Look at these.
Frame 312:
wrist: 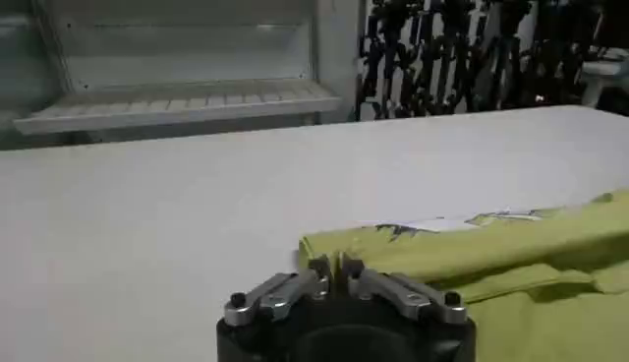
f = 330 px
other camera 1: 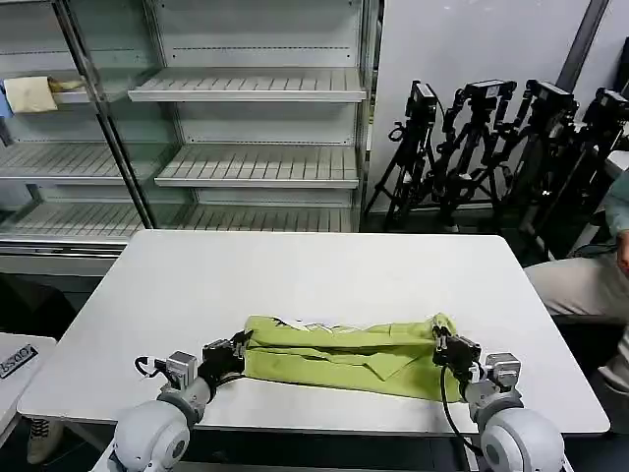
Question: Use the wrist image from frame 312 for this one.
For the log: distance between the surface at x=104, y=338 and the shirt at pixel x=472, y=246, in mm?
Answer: Best guess: 254 mm.

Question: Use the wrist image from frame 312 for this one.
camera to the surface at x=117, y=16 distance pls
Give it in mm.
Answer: I'd say 1082 mm.

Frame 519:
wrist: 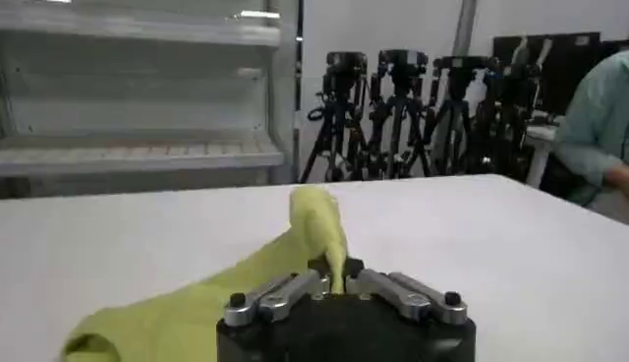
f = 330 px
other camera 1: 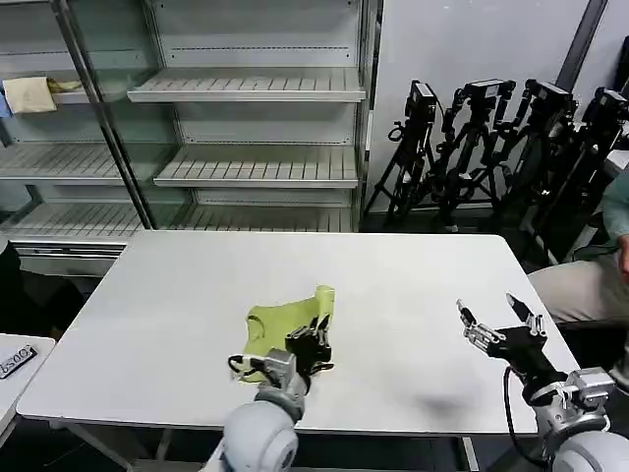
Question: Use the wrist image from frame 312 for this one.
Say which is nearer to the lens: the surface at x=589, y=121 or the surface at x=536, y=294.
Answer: The nearer one is the surface at x=536, y=294.

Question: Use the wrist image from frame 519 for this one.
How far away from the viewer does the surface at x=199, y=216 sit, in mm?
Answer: Maybe 472 mm.

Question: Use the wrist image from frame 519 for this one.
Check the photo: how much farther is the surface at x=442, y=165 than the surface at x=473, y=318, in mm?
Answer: 1099 mm farther.

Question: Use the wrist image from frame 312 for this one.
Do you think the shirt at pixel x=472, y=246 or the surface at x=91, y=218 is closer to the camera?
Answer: Looks like the shirt at pixel x=472, y=246.

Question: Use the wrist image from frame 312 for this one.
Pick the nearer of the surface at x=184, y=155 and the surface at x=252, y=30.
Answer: The surface at x=184, y=155, it seems.

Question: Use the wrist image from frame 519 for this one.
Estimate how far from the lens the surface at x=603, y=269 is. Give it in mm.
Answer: It's about 395 mm away.

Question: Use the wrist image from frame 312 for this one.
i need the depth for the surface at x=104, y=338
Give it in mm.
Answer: The camera is 205 mm from the surface at x=104, y=338.

